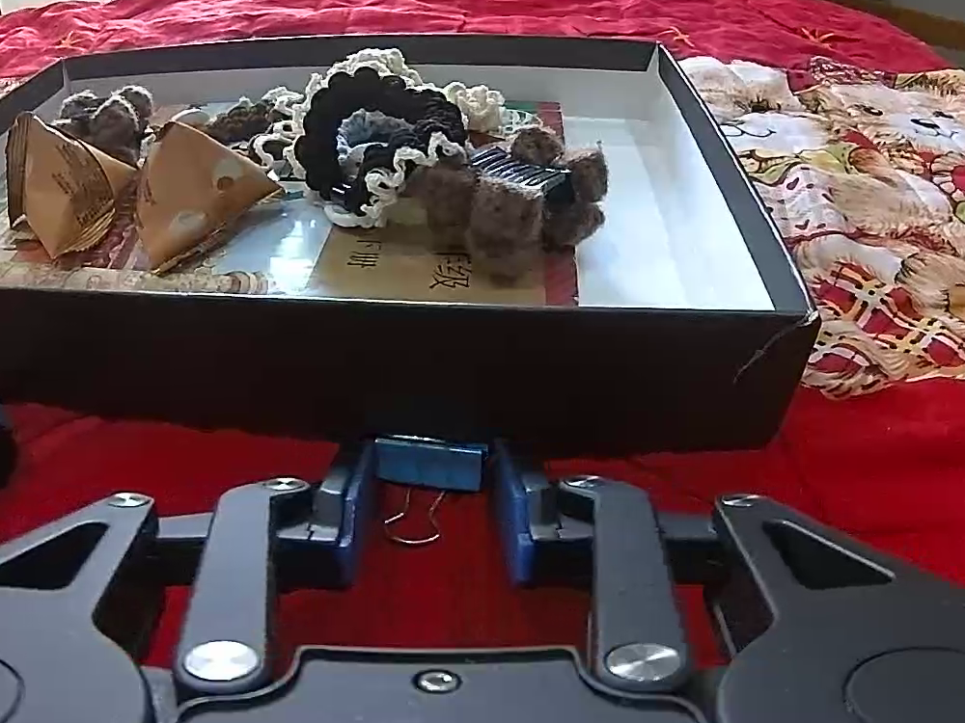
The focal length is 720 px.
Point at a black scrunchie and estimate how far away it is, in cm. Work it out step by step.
Location: (431, 113)
Edges: (306, 173), (425, 89)
Apparent size = sqrt((425 - 306)^2 + (173 - 89)^2) = 146 px
Physical size: about 5.2 cm
Depth = focal length * physical size / apparent size = 720 * 5.2 / 146 = 25.6 cm
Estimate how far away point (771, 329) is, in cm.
14.0
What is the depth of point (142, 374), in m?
0.168
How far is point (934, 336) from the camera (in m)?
0.189
